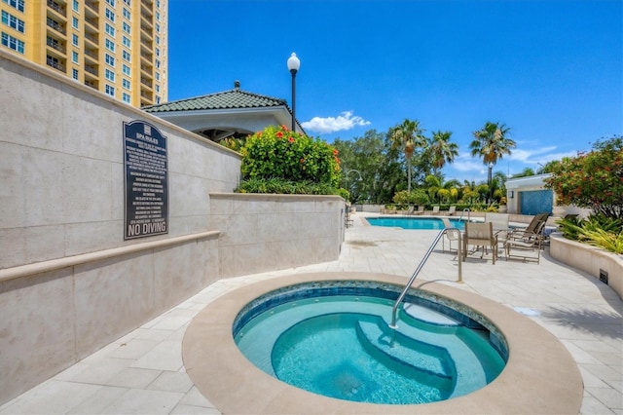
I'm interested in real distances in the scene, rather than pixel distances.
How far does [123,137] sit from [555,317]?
21.5 feet

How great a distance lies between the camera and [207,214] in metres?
5.52

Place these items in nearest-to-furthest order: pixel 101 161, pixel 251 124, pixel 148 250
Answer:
pixel 101 161 → pixel 148 250 → pixel 251 124

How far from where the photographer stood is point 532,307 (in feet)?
14.2

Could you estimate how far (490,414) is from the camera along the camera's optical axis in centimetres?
200

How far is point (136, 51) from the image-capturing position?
45.5 metres

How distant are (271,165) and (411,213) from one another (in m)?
26.8

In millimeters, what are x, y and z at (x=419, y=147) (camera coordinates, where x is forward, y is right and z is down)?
(35625, 14303, -7961)

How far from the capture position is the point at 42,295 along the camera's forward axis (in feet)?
8.15

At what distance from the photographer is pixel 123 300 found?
11.2 ft

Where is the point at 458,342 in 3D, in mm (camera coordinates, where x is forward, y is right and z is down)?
(3979, 2176, 2002)

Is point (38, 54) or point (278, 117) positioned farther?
point (38, 54)

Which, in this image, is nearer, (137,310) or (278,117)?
(137,310)

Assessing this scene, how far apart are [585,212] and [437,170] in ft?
86.8

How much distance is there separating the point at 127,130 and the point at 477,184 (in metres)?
46.8

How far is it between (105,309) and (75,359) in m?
0.53

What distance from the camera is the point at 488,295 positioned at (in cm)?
487

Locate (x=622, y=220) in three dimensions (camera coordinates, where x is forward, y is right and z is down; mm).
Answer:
(7551, 8766, 370)

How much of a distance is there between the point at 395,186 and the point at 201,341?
1542 inches

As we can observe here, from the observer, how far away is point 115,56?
1633 inches

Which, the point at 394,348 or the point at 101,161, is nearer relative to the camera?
the point at 101,161

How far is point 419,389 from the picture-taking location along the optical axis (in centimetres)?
305

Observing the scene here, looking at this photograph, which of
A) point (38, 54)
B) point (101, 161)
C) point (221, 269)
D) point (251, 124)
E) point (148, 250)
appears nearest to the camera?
point (101, 161)
